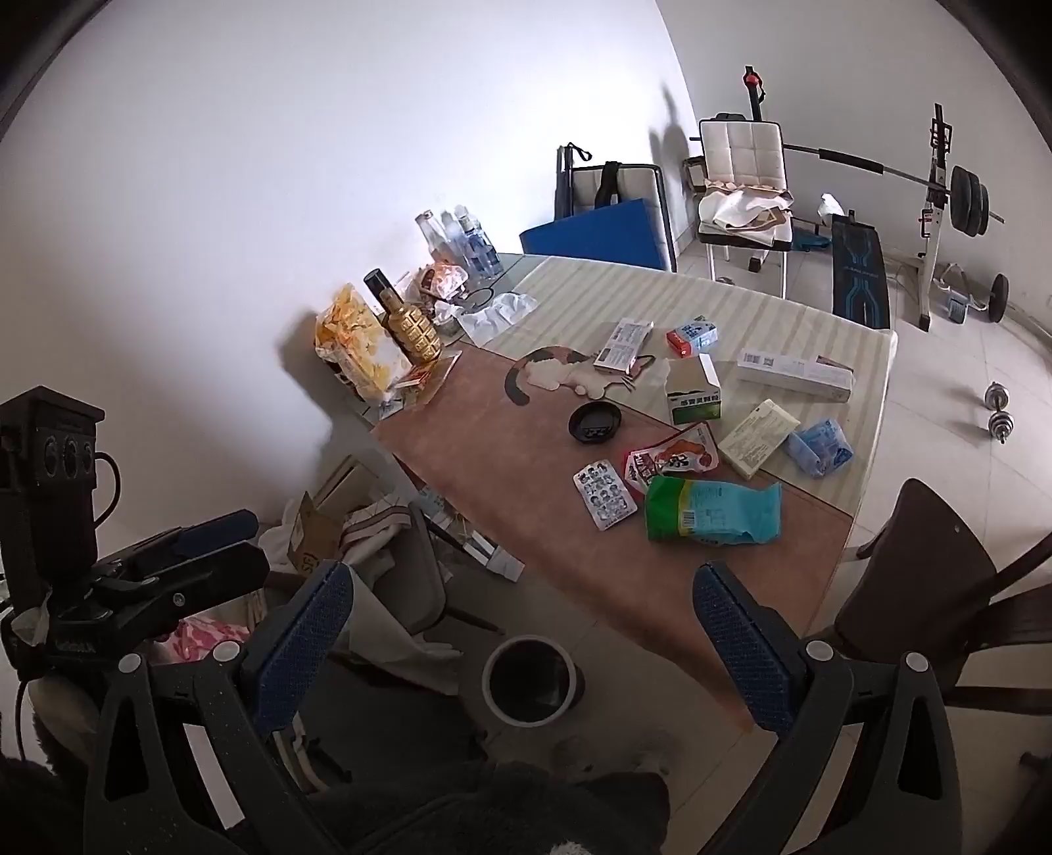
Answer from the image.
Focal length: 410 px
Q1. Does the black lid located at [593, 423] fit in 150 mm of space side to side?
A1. Yes

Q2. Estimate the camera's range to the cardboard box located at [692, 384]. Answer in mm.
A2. 558 mm

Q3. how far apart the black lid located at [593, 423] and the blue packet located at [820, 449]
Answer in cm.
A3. 38.0 cm

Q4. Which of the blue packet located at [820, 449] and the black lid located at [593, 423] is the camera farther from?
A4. The black lid

